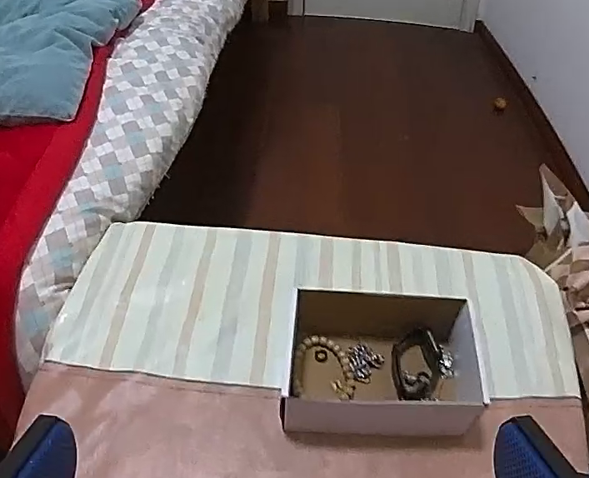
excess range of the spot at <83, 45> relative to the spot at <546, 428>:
370 mm
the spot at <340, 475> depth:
431 mm
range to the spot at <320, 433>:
461 mm
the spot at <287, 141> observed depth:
1594 mm
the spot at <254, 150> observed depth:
1555 mm
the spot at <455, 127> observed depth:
1711 mm
